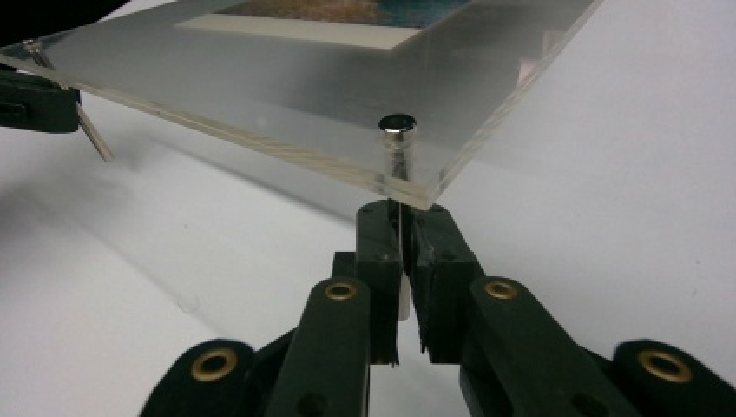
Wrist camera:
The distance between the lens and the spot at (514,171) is 0.18 m.
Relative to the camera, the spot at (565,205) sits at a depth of 0.16 m.
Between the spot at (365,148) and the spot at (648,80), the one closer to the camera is the spot at (365,148).
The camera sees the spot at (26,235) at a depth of 0.23 m.
